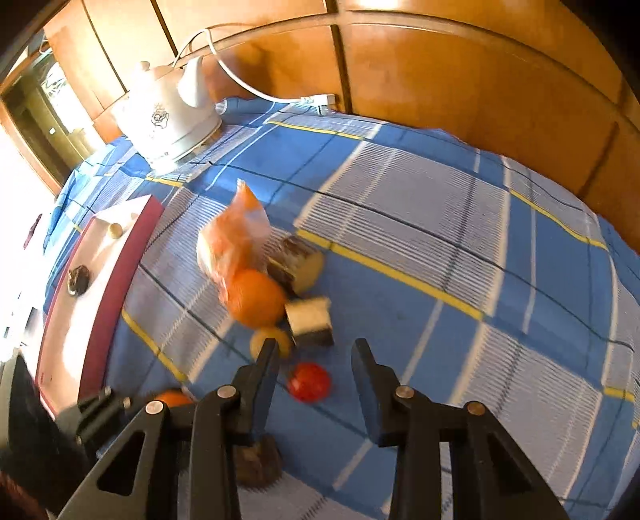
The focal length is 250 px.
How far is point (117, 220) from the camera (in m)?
0.285
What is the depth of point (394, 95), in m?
0.257
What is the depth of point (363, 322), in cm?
16.7
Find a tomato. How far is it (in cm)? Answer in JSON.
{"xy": [310, 381], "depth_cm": 13.6}
